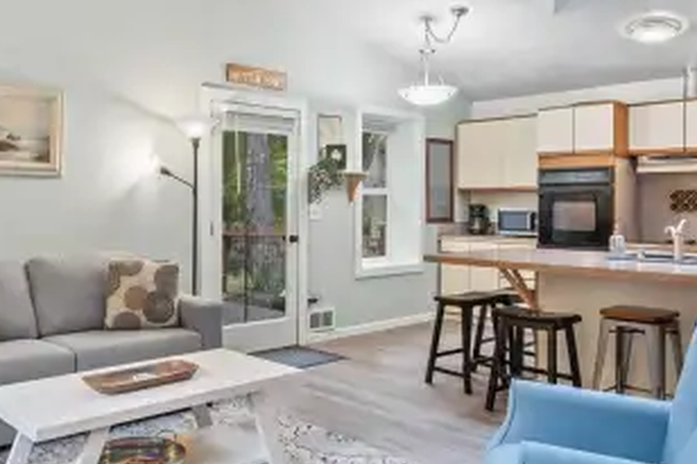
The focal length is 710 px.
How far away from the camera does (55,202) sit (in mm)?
4259

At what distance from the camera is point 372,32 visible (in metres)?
5.79

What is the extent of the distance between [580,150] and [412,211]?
156 centimetres

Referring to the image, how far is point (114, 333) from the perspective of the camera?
12.4 ft

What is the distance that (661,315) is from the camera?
3.72 metres

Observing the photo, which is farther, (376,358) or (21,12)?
(376,358)

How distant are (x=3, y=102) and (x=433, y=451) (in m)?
3.06

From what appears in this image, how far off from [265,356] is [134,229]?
1.40 meters

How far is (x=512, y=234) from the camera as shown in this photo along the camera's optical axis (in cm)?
684

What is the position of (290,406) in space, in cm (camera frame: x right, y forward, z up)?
(-35, 408, -99)

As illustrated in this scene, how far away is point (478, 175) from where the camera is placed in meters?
7.02

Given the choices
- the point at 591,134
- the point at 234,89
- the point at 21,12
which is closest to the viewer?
the point at 21,12

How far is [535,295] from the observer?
444 centimetres

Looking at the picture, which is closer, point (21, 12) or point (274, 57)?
point (21, 12)

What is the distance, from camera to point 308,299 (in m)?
5.81

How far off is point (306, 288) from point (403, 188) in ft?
5.25

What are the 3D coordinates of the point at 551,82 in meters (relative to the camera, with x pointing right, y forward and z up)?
(1.77, 6.44, 1.34)

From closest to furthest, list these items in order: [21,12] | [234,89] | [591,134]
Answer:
[21,12] < [234,89] < [591,134]

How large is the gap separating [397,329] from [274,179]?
6.10 ft

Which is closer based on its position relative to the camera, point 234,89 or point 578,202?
point 234,89

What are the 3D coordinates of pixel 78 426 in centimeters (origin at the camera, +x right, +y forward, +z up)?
(-89, 226, -63)

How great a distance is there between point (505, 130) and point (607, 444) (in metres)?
4.93

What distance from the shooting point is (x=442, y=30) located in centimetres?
560
